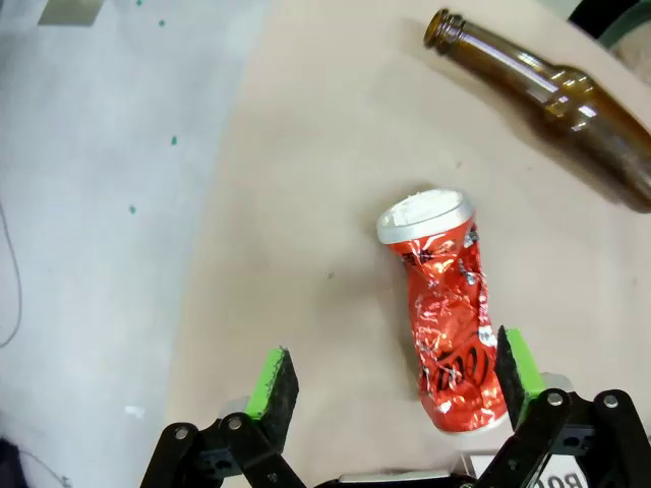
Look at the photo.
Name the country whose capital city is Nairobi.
Kenya
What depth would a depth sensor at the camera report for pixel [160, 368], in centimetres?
around 106.6 centimeters
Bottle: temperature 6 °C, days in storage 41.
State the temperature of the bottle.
6 °C
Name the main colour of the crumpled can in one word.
Red
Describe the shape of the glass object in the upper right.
Cylindrical with a narrow neck
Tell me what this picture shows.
A black gripper with green-marked fingertips is positioned near a crumpled can, with a brown glass bottle lying nearby on a beige surface.
